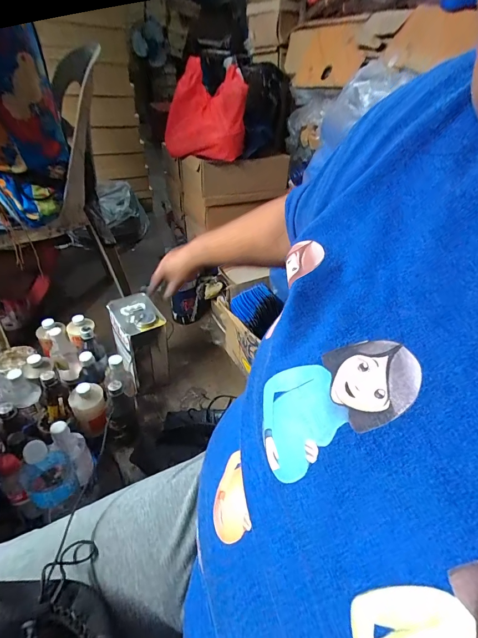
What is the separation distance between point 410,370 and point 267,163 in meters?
1.027

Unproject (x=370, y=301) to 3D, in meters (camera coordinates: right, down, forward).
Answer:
(0.072, -0.010, 0.183)

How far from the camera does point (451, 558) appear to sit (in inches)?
4.48

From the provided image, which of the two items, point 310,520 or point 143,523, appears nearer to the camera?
point 310,520

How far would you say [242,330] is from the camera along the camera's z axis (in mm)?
865

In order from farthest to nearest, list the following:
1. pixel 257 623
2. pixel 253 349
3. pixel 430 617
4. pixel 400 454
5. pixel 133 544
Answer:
1. pixel 253 349
2. pixel 133 544
3. pixel 257 623
4. pixel 400 454
5. pixel 430 617

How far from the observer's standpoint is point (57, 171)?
0.804 meters

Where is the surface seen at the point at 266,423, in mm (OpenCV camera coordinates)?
(15, 56, 180)

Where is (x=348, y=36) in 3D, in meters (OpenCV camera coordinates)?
(0.258, -0.666, 0.786)

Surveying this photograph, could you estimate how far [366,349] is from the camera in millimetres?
171

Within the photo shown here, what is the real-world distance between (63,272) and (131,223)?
0.402 meters

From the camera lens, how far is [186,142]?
3.102 ft

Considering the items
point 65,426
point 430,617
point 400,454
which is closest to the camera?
point 430,617

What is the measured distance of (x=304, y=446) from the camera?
0.159m

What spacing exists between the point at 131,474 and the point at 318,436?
2.413ft

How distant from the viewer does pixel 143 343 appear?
1.073 meters

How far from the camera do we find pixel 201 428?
77.4cm

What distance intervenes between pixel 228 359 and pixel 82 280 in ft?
3.452

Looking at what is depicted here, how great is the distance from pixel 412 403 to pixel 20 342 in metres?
1.261

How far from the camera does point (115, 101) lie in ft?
4.990

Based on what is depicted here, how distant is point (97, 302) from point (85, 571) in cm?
108.4

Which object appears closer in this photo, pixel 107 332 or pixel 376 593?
pixel 376 593

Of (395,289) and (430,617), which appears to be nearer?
(430,617)
